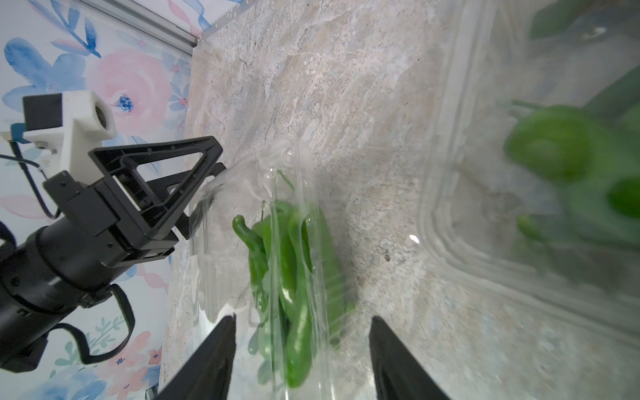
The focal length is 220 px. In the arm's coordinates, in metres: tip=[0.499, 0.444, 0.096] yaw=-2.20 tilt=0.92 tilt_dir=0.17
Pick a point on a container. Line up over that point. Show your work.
Container: pixel (572, 274)
Where the gripper would land: (310, 327)
Error right in the picture ≈ 0.082 m
Error up in the picture ≈ 0.023 m
Picture right, in the arm's axes = (cos(yaw), sin(yaw)) = (cos(-2.20), sin(-2.20)) = (-0.589, -0.808)
Picture up, in the arm's axes = (-sin(yaw), cos(yaw)) = (0.808, -0.589)
Move = error right × picture right + error up × picture up = 0.082 × (-0.589, -0.808) + 0.023 × (0.808, -0.589) = (-0.030, -0.080) m
Target = tip + move = (0.499, 0.444) + (-0.030, -0.080) = (0.469, 0.364) m
Length of the move = √((-0.030)² + (-0.080)²) = 0.085 m
Lined up before the move (within 0.02 m)? 0.085 ≥ 0.02, so no
